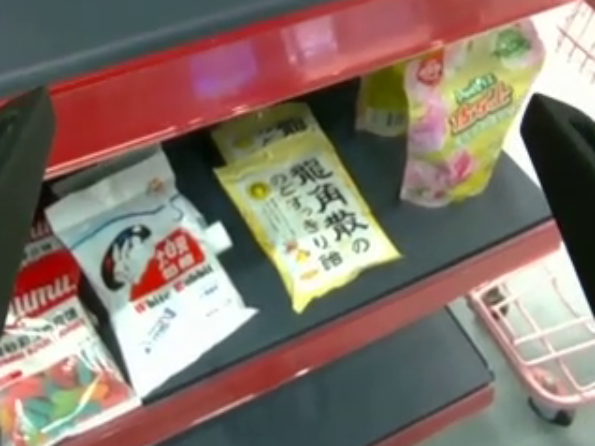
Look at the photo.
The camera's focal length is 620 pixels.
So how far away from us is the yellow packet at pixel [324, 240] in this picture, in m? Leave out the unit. 0.657
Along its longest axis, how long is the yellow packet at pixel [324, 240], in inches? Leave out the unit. 7.3
